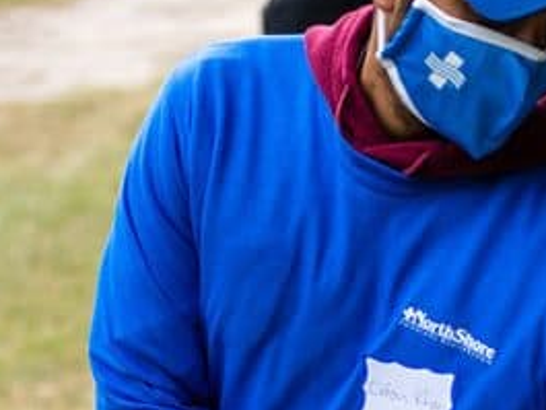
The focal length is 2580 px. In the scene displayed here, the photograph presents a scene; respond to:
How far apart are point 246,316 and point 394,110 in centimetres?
29

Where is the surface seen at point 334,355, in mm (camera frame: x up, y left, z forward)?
(-166, -69, 2867)

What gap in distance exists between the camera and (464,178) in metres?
2.80

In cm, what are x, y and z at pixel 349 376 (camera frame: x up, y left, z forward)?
(-19, -8, 287)

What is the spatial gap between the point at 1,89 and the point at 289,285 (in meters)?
13.2

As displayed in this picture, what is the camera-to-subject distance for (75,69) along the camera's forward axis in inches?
662

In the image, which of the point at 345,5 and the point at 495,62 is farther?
the point at 345,5

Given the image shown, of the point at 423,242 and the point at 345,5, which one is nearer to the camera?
the point at 423,242

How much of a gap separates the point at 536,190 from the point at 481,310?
144 mm

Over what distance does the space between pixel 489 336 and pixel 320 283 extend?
0.65ft

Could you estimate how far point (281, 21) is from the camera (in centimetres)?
524

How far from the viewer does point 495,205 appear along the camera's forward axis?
2793 millimetres

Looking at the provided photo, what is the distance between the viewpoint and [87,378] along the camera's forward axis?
8798 mm

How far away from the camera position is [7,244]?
1111 cm

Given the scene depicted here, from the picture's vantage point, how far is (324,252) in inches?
112

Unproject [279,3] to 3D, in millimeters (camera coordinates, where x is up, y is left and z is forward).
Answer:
(409, -13, 5248)

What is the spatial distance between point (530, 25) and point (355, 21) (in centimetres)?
26

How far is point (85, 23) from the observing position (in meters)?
19.0

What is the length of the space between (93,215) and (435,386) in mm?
8969

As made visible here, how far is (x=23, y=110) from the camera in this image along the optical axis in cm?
1508
